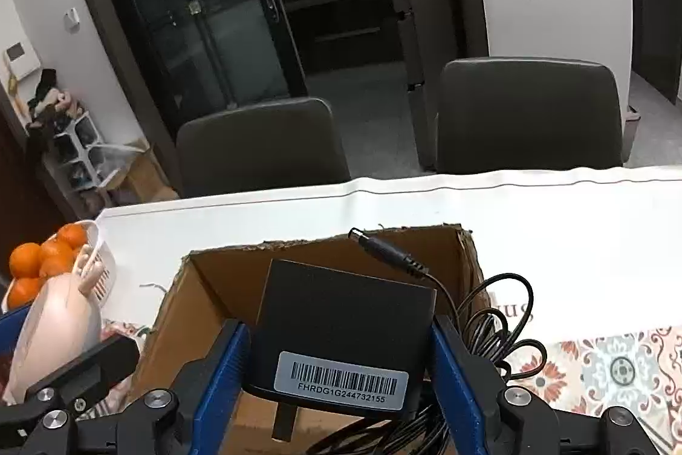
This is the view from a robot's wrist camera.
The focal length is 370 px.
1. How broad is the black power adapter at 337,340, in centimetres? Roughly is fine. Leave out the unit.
5
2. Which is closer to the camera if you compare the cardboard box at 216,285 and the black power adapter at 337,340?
black power adapter
